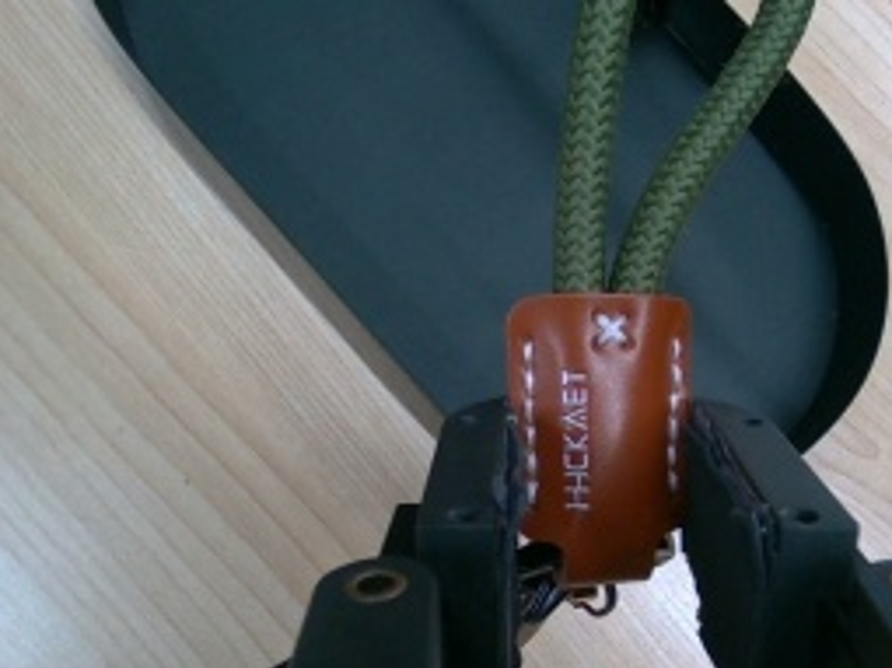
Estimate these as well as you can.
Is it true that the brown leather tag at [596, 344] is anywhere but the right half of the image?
no

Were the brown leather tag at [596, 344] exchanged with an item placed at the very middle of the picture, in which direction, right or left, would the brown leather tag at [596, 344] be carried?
left

